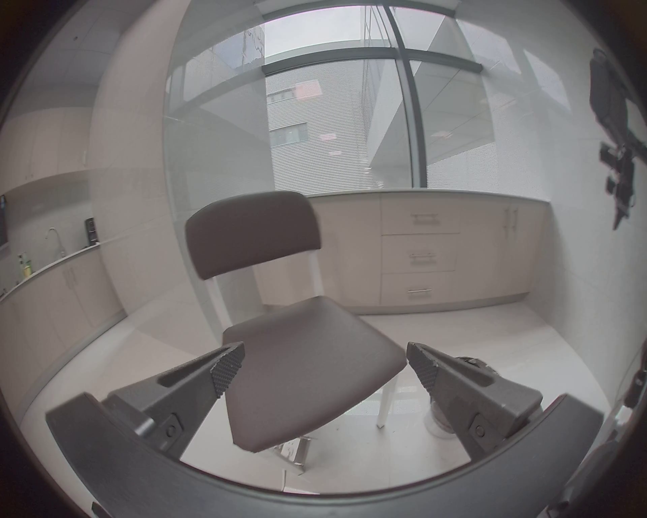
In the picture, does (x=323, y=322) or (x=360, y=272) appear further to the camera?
(x=360, y=272)

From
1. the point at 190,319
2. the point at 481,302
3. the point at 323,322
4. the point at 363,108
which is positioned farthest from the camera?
the point at 363,108

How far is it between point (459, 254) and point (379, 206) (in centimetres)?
54.7

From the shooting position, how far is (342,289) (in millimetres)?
1030

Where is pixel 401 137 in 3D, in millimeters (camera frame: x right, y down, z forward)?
(608, -955, 1117)

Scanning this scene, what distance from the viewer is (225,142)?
769 millimetres

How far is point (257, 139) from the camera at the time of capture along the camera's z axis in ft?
3.560

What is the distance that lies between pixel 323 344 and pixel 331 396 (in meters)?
0.133

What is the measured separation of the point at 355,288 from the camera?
1015mm

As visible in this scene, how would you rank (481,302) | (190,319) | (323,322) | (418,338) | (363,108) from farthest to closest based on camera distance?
(363,108)
(481,302)
(418,338)
(190,319)
(323,322)

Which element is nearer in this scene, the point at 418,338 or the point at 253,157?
the point at 418,338

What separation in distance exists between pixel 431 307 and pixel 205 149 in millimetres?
1590

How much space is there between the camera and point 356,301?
104.4 cm

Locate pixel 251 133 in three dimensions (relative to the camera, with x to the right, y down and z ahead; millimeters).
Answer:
(-499, -887, 999)

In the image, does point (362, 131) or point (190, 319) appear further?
point (362, 131)

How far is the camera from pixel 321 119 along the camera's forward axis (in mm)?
1173

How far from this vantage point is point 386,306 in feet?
3.561

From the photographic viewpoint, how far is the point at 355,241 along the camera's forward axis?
0.917 meters

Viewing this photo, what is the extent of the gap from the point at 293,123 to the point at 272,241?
1.307 metres

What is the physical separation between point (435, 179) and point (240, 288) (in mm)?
1600

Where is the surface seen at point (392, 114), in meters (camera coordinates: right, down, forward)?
(0.539, -1.138, 1.062)

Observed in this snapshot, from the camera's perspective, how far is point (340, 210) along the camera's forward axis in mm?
873

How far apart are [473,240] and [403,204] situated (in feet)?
1.579
